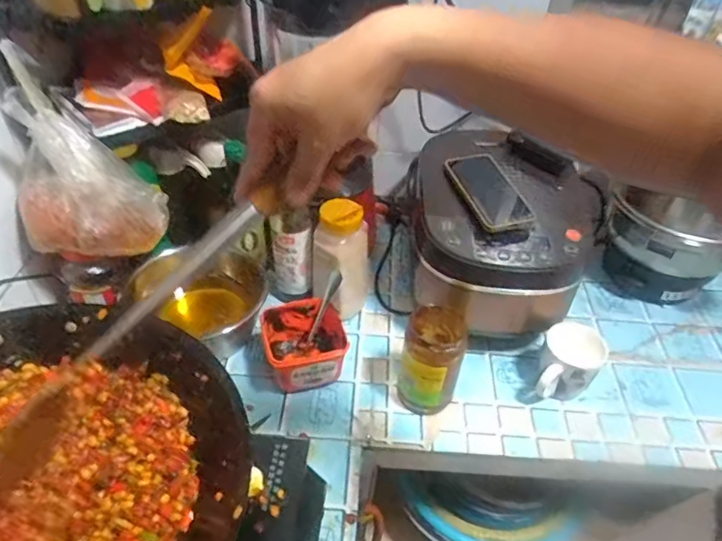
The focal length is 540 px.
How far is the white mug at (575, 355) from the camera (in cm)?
80.1
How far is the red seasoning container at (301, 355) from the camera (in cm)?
79.5
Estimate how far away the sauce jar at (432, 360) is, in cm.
76.0
